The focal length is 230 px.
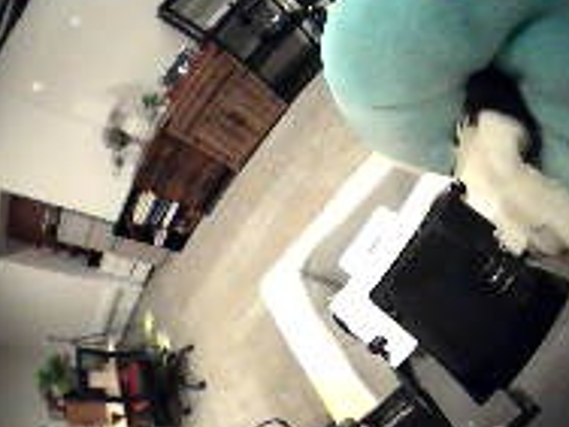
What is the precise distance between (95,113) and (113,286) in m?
2.255

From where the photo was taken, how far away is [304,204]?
5.186 ft

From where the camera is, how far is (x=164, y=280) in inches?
101.93

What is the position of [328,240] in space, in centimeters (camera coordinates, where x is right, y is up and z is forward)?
(5.5, -3.3, 28.4)

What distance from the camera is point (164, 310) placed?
2341 mm

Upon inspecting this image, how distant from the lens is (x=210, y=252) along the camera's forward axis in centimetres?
211.7

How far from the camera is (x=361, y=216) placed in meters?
0.285

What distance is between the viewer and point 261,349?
1.330 m

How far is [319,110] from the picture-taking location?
73.40 inches

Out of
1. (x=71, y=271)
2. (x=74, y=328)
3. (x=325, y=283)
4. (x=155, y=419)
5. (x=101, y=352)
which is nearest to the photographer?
(x=325, y=283)

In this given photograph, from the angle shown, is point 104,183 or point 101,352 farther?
point 104,183

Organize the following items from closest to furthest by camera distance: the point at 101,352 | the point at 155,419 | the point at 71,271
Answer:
the point at 101,352, the point at 155,419, the point at 71,271

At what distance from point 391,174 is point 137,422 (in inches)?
104.52

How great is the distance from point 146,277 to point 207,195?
1709 millimetres

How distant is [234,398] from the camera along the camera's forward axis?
50.76 inches

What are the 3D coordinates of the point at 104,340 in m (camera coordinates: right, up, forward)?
(-3.033, -1.955, 2.734)

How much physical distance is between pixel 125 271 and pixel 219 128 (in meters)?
2.266

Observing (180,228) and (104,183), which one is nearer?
(104,183)

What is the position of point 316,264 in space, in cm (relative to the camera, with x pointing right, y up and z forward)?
(4.4, -6.8, 30.4)

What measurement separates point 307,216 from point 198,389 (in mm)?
1672

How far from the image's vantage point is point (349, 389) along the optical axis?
306 mm

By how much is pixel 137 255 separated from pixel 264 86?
2.324 meters

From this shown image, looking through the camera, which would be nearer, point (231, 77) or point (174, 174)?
point (231, 77)
